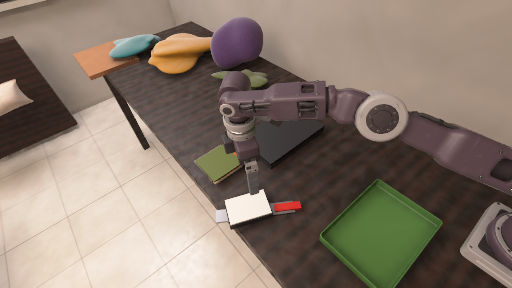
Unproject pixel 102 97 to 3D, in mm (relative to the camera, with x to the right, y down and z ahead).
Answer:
(-1540, -466, 2595)

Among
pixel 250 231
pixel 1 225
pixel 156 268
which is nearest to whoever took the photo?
pixel 250 231

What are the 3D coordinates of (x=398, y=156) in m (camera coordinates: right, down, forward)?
(0.500, 0.044, 0.908)

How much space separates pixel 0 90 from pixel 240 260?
181.6cm

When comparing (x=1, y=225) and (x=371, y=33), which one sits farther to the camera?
(x=1, y=225)

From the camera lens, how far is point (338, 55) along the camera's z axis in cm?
131.6

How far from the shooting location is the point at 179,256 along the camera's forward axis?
1493 mm

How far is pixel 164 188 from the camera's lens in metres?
1.83

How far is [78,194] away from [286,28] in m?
1.80

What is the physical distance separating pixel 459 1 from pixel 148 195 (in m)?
1.89

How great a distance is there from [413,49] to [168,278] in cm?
161.2

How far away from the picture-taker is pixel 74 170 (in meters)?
2.00

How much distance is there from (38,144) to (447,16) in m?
2.91

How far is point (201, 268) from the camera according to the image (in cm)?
143.9

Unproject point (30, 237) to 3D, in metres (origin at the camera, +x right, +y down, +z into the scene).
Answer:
(-1.425, 0.591, 1.635)

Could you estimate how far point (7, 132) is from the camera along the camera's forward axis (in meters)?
2.02

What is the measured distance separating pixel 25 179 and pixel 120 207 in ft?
2.90

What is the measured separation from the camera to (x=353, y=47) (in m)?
1.23

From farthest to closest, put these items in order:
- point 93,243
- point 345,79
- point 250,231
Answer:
point 93,243 → point 345,79 → point 250,231

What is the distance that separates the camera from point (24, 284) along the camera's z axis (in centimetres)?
144.0

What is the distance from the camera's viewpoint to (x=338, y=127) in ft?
3.37

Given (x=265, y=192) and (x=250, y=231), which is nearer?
(x=250, y=231)

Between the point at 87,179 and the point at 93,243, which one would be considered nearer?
the point at 93,243
